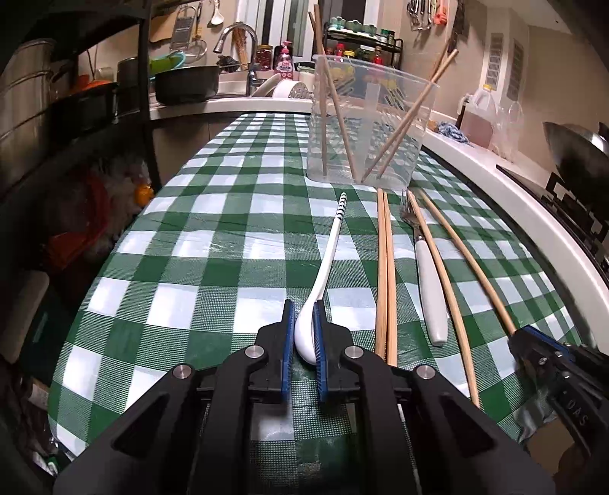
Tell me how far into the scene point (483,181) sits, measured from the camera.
0.311 m
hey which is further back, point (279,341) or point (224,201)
point (224,201)
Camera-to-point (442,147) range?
0.418 m
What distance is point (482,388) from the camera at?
0.096 m
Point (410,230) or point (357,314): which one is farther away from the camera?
point (410,230)
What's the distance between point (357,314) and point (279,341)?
0.067 m
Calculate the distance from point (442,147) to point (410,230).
0.349 m
